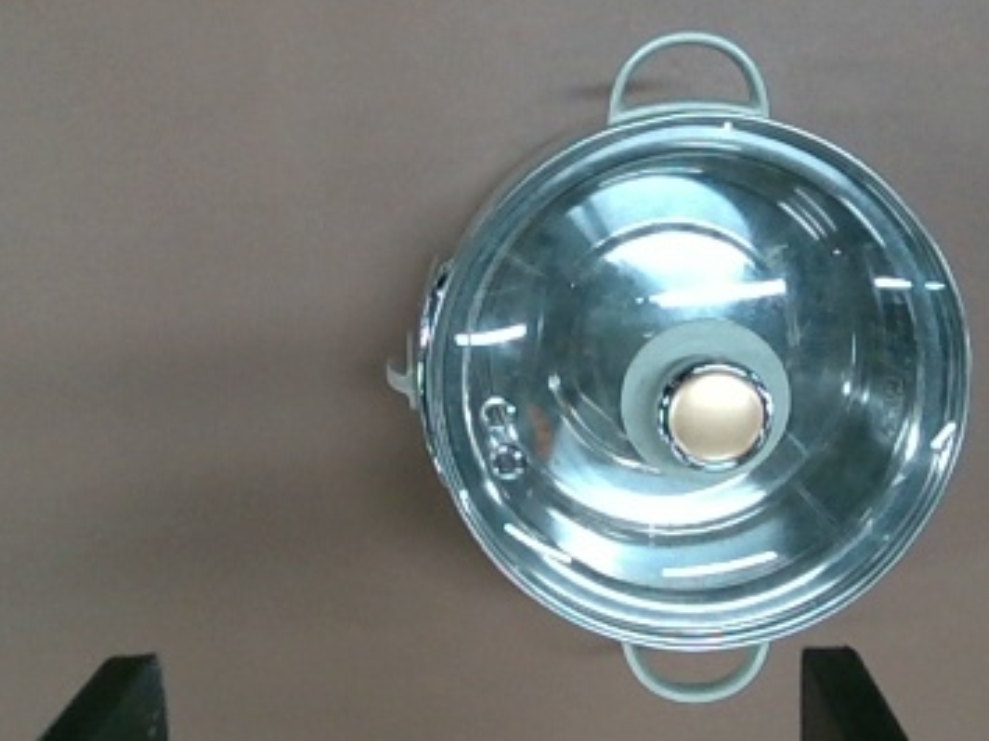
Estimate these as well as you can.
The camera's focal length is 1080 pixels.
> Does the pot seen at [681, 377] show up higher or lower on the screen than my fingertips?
Higher
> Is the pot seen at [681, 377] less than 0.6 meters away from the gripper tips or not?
Yes
